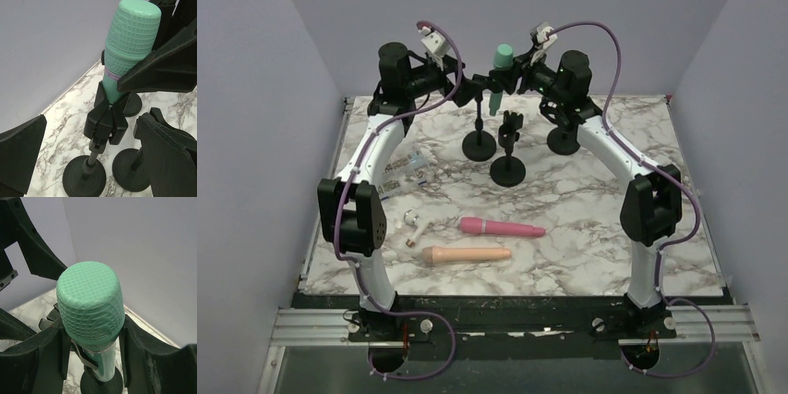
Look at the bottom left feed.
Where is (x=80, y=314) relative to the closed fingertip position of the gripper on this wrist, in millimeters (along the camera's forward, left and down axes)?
(-64, 7, -10)

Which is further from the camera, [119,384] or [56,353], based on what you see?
[119,384]

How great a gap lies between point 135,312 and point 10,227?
0.476m

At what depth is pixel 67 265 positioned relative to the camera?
770 mm

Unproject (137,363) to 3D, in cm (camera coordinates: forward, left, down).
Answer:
(7.1, -1.8, 3.0)

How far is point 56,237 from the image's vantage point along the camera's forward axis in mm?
668

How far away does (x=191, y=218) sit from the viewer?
285 millimetres

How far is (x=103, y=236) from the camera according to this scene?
524 millimetres

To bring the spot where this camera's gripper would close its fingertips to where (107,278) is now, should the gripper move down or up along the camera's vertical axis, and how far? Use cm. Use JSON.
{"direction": "up", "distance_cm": 3.0}

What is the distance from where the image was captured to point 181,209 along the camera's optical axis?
0.292 metres

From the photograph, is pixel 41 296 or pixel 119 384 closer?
pixel 119 384

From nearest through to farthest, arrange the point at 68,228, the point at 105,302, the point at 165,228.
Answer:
the point at 105,302
the point at 165,228
the point at 68,228

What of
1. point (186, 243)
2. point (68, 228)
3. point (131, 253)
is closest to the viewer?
point (186, 243)

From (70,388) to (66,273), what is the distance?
0.416m

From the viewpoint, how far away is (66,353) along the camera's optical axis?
118 millimetres

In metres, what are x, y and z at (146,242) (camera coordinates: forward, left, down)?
(0.396, -0.120, -0.131)

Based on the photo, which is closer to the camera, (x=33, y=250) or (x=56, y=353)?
(x=56, y=353)

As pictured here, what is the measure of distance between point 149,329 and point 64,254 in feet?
1.583

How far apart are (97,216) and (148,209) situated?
0.655 feet

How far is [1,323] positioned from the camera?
0.142m

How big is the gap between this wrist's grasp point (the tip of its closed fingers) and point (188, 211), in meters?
0.273

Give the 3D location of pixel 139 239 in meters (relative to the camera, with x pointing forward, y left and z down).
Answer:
(0.408, -0.105, -0.143)

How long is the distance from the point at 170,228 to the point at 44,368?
0.352 meters

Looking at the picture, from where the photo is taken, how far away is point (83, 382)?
1.361 ft

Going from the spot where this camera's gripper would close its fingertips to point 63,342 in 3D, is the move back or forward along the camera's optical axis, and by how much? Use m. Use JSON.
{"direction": "back", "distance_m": 0.041}

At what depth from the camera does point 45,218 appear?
60.4 centimetres

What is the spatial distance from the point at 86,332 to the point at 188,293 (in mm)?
346
